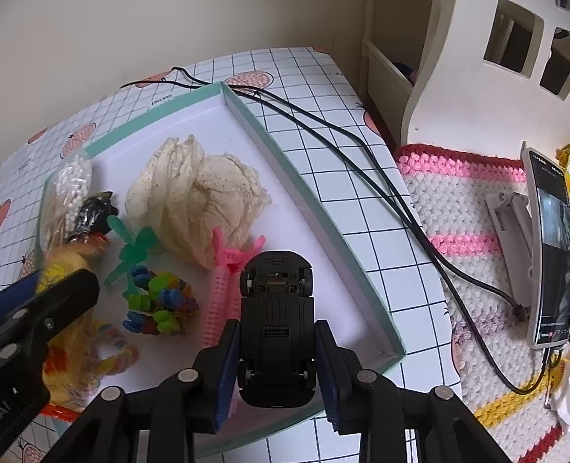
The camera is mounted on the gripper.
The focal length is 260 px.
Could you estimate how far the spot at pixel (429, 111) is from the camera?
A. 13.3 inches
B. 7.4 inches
B
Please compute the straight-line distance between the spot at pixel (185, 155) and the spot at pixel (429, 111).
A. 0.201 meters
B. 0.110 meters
A
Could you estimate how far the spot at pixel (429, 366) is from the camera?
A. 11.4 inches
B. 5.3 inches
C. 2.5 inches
B
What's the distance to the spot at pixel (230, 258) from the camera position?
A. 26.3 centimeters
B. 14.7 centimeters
B
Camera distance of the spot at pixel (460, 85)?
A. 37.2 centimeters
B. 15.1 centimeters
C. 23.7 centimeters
B
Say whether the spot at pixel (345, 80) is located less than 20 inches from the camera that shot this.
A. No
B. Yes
B
